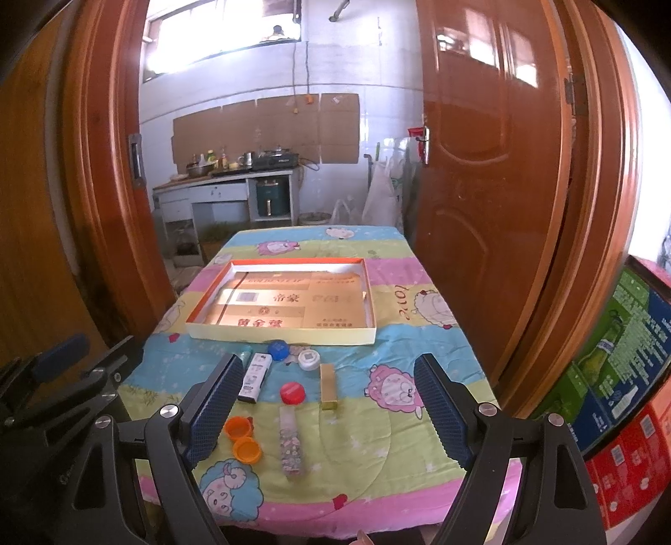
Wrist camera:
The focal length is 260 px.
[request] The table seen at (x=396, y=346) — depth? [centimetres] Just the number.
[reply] 36.7
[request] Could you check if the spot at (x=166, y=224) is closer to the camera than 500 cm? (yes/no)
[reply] Yes
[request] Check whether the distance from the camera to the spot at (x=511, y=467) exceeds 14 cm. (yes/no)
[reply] Yes
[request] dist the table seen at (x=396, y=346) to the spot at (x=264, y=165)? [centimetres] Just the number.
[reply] 168.0
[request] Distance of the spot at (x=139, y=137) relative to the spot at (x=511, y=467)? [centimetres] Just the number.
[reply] 73.5
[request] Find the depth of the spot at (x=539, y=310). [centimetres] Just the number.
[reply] 48.6
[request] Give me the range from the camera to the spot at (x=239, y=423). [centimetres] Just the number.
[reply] 25.1
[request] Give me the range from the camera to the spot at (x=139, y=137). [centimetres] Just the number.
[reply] 31.2
